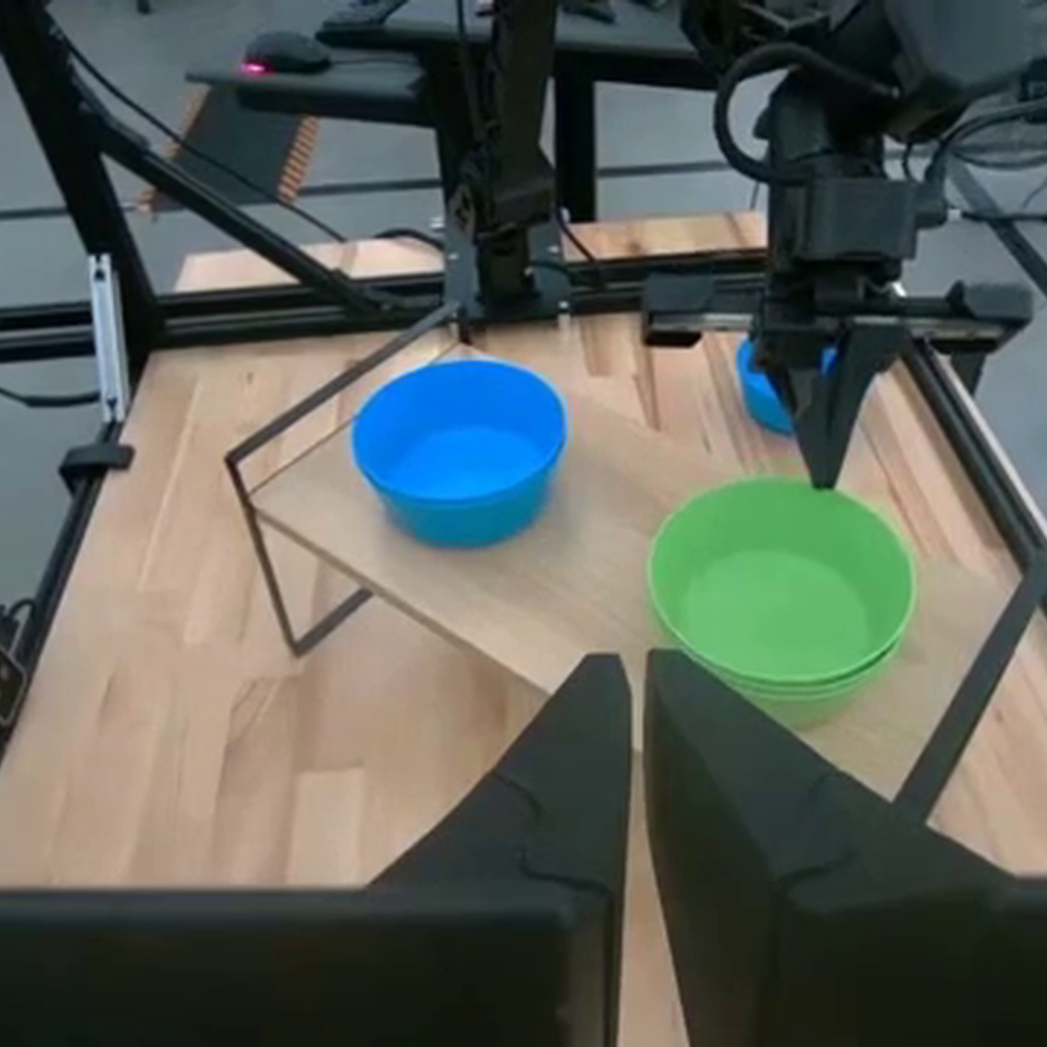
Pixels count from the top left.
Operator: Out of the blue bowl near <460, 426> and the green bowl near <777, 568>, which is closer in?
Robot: The green bowl
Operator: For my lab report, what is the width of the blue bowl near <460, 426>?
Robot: 118 mm
